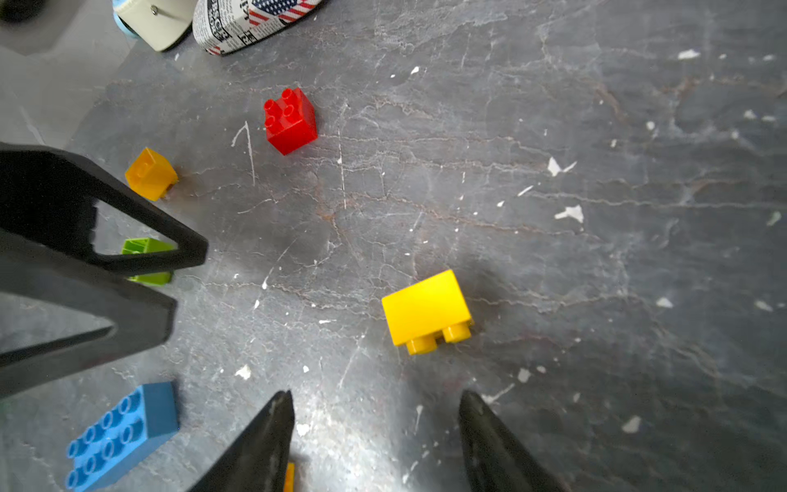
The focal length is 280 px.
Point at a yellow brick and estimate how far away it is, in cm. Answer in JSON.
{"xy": [426, 314], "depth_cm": 11.0}
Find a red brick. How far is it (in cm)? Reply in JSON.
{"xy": [289, 119], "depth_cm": 19.0}
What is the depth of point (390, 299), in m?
0.116
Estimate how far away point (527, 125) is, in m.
0.149
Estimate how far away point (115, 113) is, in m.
0.355
